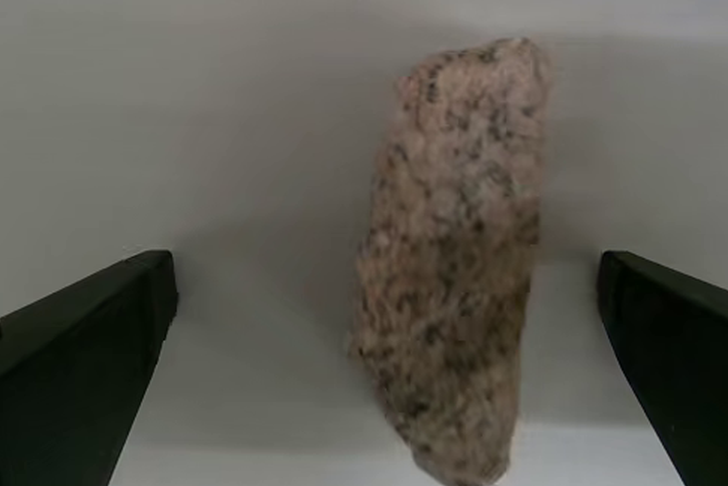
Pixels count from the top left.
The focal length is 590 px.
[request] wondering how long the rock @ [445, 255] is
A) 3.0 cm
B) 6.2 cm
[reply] B
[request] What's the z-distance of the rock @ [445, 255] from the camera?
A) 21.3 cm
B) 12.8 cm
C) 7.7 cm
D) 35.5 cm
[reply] C
